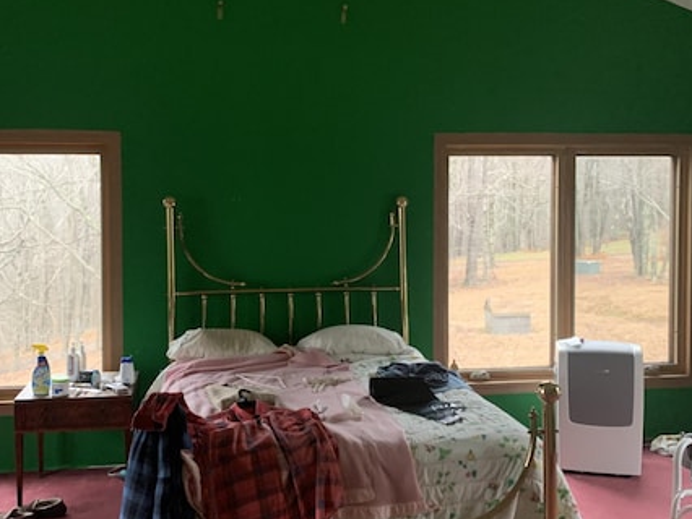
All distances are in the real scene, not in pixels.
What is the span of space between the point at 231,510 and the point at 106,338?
7.23ft

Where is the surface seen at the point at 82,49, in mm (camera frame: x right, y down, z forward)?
(-1498, -1193, 4251)

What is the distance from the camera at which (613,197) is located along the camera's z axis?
193 inches

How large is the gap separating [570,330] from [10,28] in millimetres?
3782

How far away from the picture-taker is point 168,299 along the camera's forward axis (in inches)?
173

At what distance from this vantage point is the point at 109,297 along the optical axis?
436 cm

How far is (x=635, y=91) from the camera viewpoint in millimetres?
4850

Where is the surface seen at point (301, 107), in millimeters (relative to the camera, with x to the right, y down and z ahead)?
(-266, -899, 4498)

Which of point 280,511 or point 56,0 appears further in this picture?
point 56,0

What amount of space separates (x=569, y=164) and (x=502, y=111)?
54 cm

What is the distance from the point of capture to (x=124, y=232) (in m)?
4.35

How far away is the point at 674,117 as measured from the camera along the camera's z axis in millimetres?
4909

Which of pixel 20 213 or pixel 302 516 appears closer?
pixel 302 516

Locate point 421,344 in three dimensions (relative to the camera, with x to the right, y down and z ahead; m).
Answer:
(0.46, 0.52, 4.71)

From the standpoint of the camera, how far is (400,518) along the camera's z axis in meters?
2.65

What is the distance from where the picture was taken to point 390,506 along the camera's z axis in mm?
2647

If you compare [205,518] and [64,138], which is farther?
[64,138]

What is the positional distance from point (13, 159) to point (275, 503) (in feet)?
9.15

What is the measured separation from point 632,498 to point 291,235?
2.32 m

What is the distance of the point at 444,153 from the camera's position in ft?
15.3

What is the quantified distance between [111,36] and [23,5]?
50 cm
